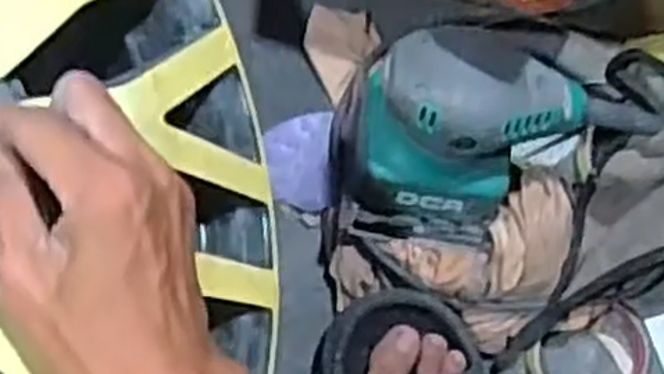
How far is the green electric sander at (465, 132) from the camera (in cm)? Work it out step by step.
Edges: (337, 121), (588, 121)
Real span ≈ 15.6 cm
Span in pixels = 588 − 337 = 251 px
Focal length ≈ 990 px
Depth = focal length × real span / span in pixels = 990 × 15.6 / 251 = 61.5 cm
